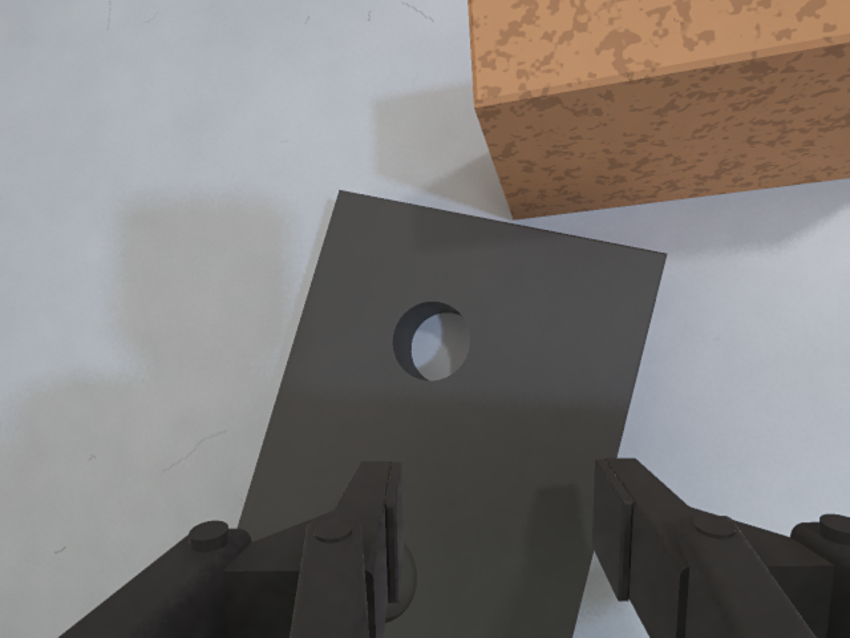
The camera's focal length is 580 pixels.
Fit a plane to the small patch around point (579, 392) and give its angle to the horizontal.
0 deg.
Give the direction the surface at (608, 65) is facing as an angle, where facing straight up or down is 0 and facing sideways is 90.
0 deg.
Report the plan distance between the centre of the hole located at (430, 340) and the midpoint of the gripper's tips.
1.4 in.
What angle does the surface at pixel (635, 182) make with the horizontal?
90 deg.
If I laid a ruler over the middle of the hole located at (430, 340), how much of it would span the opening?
0.7 in.
